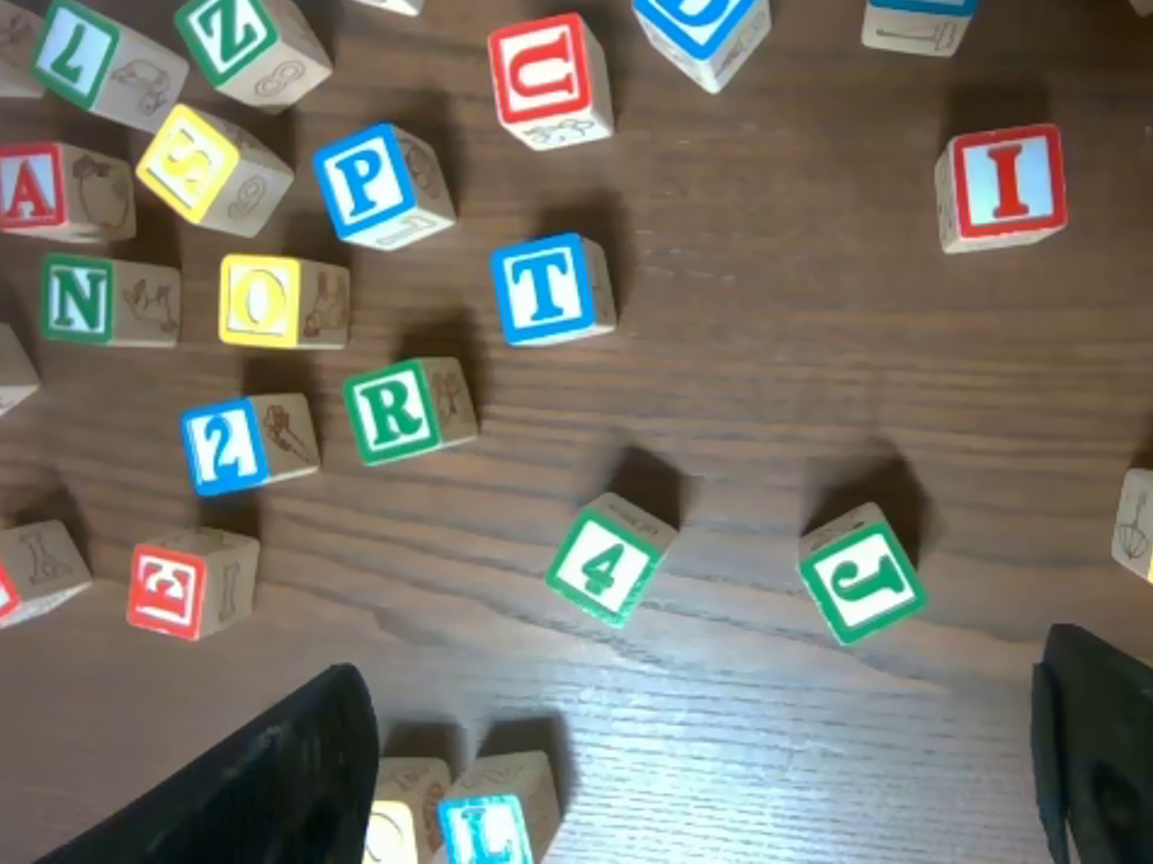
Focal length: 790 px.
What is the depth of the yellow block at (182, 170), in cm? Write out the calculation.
Real span ≈ 3.0 cm
Edge pixels: (162, 197), (213, 130)
Span in the image = √((213 - 162)² + (197 - 130)²) = 84 px
Depth = focal length × real span / span in the image = 790 × 3.0 / 84 = 28.2 cm
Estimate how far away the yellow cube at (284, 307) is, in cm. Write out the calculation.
Real span ≈ 2.9 cm
Edge pixels: (282, 345), (287, 258)
Span in the image = √((287 - 282)² + (345 - 258)²) = 87 px
Depth = focal length × real span / span in the image = 790 × 2.9 / 87 = 26.3 cm
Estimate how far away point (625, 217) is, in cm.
27.1
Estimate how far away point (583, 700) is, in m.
0.288
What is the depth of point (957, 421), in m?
0.258
